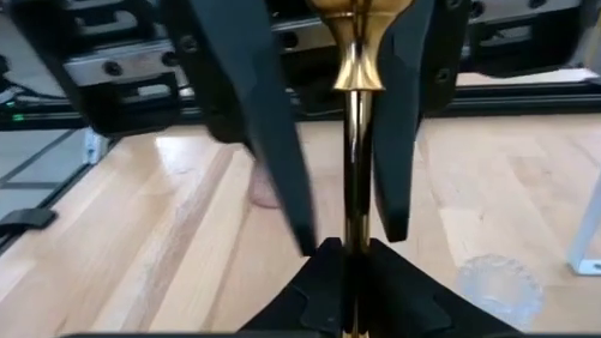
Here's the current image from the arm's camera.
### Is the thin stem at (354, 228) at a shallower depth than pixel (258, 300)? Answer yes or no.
Yes.

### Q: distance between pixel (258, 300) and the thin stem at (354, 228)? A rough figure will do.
230mm

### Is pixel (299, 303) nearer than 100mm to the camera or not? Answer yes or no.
Yes.

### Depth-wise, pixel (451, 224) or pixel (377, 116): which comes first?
The nearer one is pixel (377, 116).

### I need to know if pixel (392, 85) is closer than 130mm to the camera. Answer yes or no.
Yes.

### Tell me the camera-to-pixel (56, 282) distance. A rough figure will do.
Roughly 336mm from the viewpoint.

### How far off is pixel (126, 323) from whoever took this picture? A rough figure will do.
292mm, roughly.

